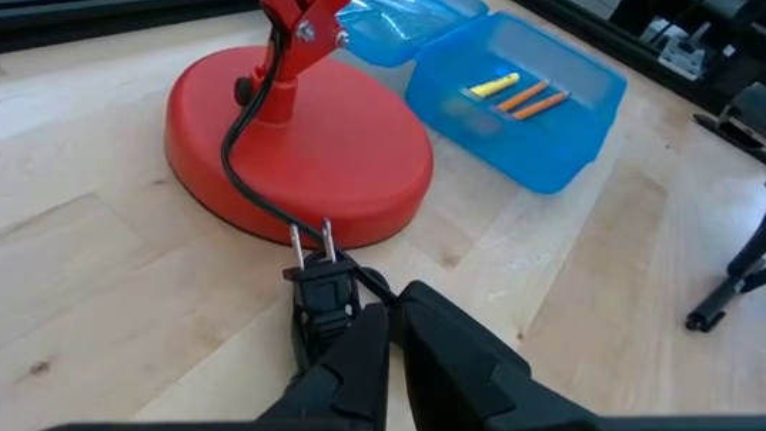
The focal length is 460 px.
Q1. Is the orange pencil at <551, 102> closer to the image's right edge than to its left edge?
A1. Yes

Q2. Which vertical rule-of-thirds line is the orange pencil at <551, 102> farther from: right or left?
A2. Left

